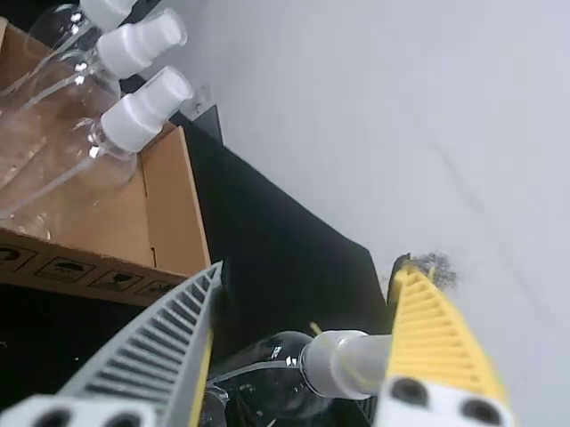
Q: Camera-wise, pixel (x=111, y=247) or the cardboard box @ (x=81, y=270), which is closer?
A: cardboard box @ (x=81, y=270)
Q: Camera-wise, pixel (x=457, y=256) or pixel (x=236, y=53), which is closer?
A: pixel (x=457, y=256)
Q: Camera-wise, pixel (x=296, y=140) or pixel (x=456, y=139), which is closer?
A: pixel (x=456, y=139)
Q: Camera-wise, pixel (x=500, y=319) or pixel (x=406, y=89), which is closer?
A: pixel (x=500, y=319)
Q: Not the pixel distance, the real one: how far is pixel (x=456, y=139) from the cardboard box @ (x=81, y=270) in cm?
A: 76.0
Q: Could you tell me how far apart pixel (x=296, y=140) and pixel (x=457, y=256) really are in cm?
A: 54.8
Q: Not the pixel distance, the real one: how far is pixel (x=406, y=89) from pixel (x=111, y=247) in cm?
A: 80.0
